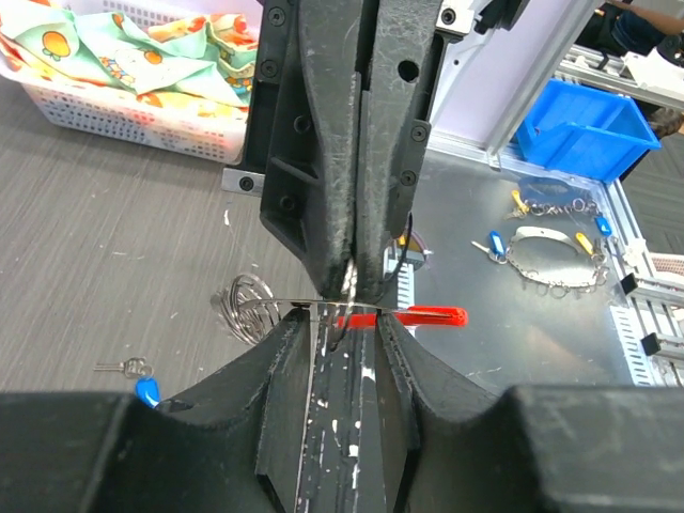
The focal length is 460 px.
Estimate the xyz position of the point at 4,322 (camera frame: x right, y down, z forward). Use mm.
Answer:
(-369, 72, 504)

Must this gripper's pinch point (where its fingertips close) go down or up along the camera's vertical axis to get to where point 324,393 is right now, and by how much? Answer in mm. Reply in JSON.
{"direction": "down", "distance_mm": 142}

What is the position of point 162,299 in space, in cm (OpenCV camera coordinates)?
(-21.8, 5.3, 56.3)

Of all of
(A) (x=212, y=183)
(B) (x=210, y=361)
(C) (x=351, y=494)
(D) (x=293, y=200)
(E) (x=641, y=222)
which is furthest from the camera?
(E) (x=641, y=222)

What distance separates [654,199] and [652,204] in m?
0.070

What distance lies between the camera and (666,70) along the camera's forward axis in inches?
48.34

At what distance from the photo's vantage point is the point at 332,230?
0.117 metres

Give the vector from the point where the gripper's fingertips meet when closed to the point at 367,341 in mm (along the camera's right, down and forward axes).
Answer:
(33, 90, 444)

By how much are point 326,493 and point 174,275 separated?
316 millimetres

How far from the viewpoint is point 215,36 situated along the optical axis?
2.426ft

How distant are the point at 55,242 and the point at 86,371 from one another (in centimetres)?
18.2

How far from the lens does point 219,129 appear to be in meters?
0.649

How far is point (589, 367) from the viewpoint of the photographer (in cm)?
65.2

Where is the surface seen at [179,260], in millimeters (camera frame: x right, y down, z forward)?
(-211, 5, 601)

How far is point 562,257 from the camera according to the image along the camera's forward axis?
776mm

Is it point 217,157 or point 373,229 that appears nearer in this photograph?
point 373,229

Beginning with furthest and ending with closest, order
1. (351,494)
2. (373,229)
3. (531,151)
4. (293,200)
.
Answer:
(531,151) > (351,494) > (293,200) > (373,229)

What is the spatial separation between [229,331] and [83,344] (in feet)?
0.516

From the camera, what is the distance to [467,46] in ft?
1.496

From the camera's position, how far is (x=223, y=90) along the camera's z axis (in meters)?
0.745

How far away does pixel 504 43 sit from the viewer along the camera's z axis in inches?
29.62

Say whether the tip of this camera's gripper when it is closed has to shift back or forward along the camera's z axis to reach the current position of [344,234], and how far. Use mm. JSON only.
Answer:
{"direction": "back", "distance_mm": 32}

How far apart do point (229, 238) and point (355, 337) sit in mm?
220

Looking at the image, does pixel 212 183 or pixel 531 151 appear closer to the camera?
pixel 212 183

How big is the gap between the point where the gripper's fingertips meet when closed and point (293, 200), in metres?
0.051

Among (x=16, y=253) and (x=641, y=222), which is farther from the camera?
(x=641, y=222)
